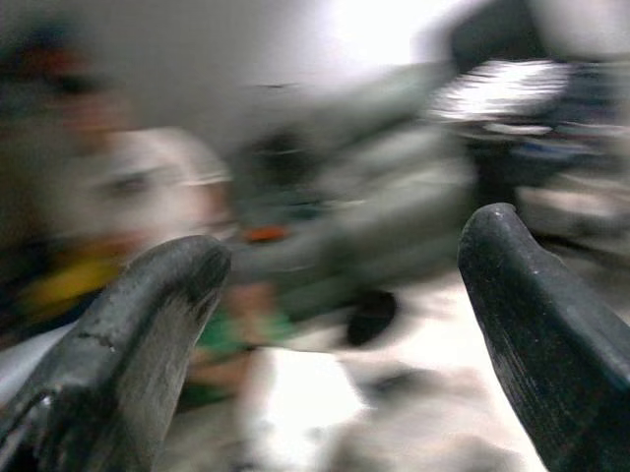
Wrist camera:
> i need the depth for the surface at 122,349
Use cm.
5.8
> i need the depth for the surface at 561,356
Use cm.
6.2
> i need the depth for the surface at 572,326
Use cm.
6.0
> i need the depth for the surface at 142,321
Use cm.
6.3
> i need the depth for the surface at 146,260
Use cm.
7.8
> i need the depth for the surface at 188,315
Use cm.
7.9
